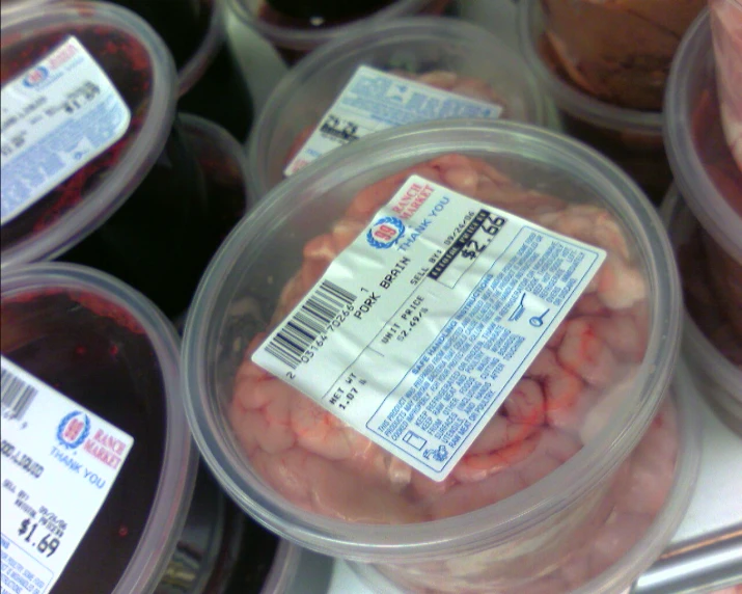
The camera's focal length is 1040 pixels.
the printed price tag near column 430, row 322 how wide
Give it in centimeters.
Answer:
About 6.7 cm
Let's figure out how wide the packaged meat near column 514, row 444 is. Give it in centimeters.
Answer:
About 11.5 cm
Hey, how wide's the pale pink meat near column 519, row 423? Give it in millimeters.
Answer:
About 96 mm
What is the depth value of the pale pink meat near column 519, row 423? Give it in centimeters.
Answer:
About 22.2 cm
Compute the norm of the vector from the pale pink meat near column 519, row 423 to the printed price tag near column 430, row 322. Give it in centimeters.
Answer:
About 3.0 cm
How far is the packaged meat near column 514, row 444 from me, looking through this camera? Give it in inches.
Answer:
About 8.7 in
